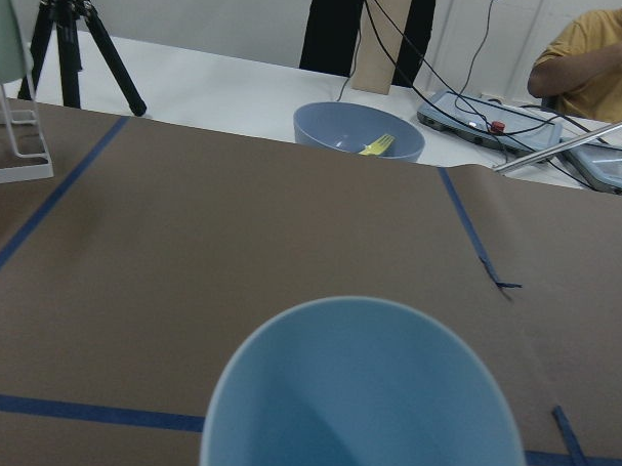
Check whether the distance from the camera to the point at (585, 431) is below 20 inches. yep
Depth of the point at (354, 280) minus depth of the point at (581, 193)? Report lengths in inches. -8.4
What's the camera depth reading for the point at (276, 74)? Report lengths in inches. 42.1
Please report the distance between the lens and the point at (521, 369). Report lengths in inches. 13.6
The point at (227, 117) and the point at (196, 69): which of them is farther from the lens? point at (196, 69)
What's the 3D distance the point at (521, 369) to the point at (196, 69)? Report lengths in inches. 35.2
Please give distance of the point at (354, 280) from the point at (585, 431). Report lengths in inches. 7.6
